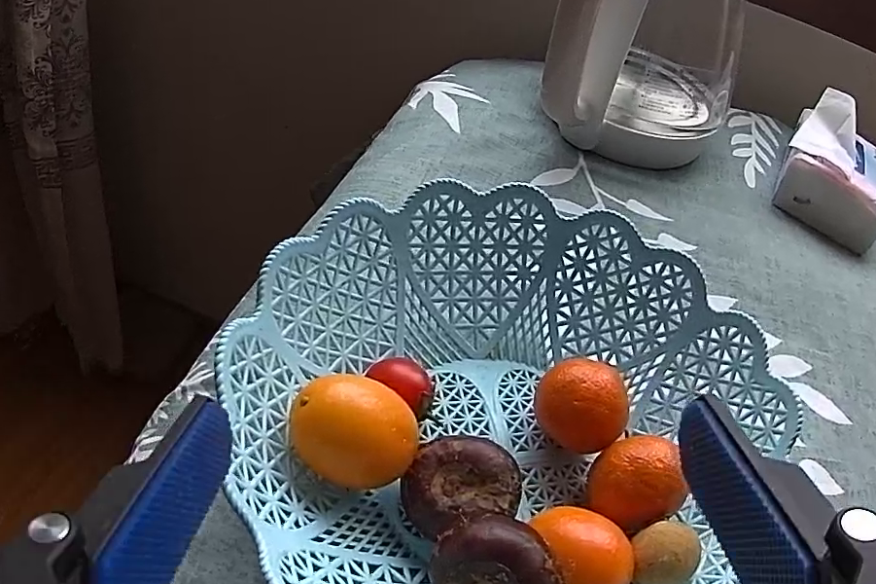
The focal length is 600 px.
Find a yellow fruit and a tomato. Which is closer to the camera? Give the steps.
Yellow fruit: at (350, 429), depth ≈ 17.9 cm
Tomato: at (404, 373), depth ≈ 22.1 cm
Comparison: 17.9 < 22.1
Closer to the camera: yellow fruit
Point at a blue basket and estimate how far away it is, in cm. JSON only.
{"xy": [491, 284], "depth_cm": 27.2}
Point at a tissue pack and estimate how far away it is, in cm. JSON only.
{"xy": [831, 184], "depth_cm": 38.5}
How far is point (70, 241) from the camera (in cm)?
83.2
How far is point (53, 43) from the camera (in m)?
0.665
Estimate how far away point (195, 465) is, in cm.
9.6
